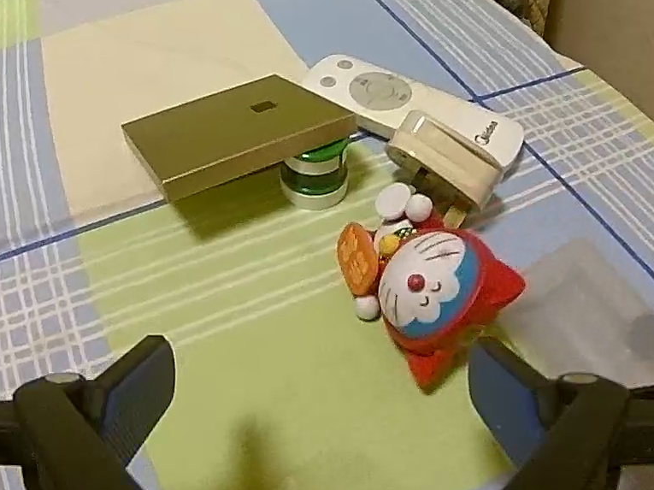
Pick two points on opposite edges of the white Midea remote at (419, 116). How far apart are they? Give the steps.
Actual size ≈ 11.4 cm
Edge pixels: (306, 74), (517, 153)
Apparent size = √((517 - 306)² + (153 - 74)²) = 225 px
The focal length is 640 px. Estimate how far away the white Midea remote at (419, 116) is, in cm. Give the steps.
Depth = focal length × actual size / apparent size = 640 × 11.4 / 225 = 32.4 cm
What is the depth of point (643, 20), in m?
0.81
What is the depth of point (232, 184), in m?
0.29
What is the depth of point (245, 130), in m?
0.27
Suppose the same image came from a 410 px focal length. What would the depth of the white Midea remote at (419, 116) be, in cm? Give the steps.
Depth = focal length × actual size / apparent size = 410 × 11.4 / 225 = 20.8 cm
